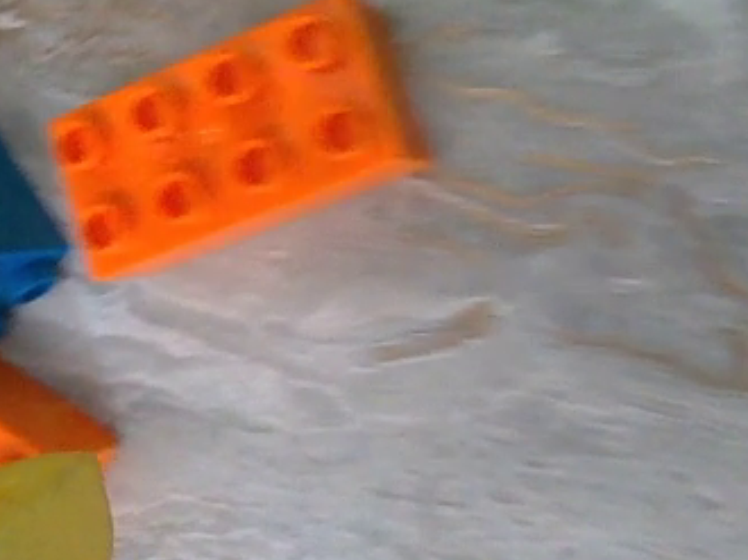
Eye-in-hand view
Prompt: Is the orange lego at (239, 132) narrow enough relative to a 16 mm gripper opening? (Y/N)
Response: N

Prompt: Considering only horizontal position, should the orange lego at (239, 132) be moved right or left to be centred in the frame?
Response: right

